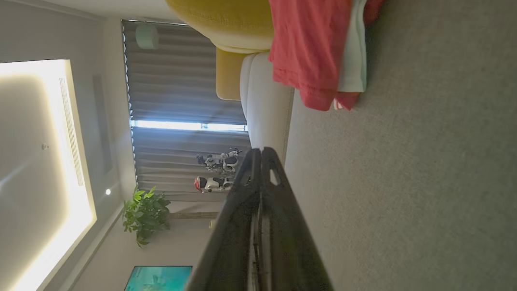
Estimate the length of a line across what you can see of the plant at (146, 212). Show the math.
Real span ~ 72.7 cm
Opposite edges: (146, 244), (147, 192)
Apparent span = sqrt((147 - 146)**2 + (244 - 192)**2) = 52 px
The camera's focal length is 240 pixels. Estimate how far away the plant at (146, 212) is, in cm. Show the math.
Distance = focal length * real span / apparent span = 240 * 72.7 / 52 = 335.5 cm
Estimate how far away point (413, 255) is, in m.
0.148
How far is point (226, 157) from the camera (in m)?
3.734
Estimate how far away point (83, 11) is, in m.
2.800
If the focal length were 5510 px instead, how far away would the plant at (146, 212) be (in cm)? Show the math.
Distance = focal length * real span / apparent span = 5510 * 72.7 / 52 = 7703.4 cm
